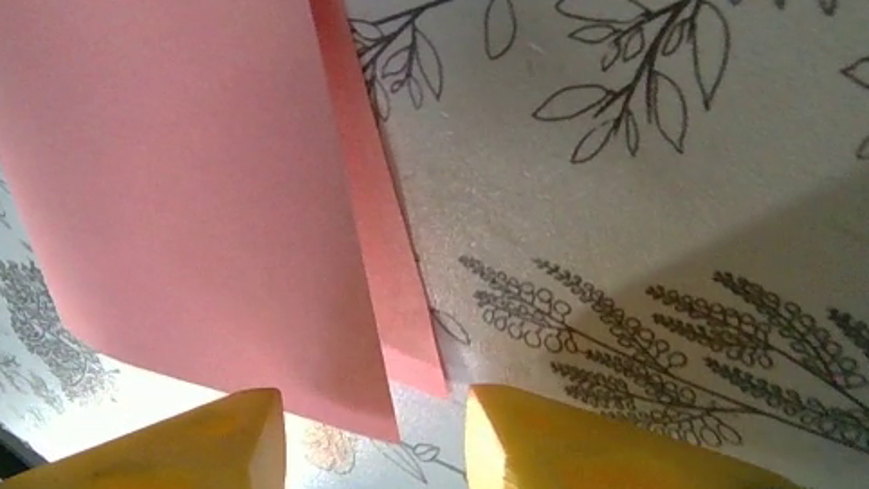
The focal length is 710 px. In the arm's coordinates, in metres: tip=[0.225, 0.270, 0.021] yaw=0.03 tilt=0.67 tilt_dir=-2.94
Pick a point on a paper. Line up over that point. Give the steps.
Paper: pixel (128, 62)
Going straight down, the gripper lands at: (421, 368)
Gap right in the image ≈ -0.053 m
Gap up in the image ≈ 0.035 m
Image right, in the arm's axes = (cos(yaw), sin(yaw)) = (cos(0.03), sin(0.03)) = (1.000, 0.030)
Image up, in the arm's axes = (-sin(yaw), cos(yaw)) = (-0.030, 1.000)
Move = gap right * image right + gap up * image up = -0.053 * (1.000, 0.030) + 0.035 * (-0.030, 1.000) = (-0.054, 0.033) m
New position = tip + move = (0.225, 0.270) + (-0.054, 0.033) = (0.171, 0.303) m
Length of the move = sqrt((-0.054)^2 + 0.033^2) = 0.063 m
Lined up already (within 0.02 m)? 0.063 >= 0.02, so no
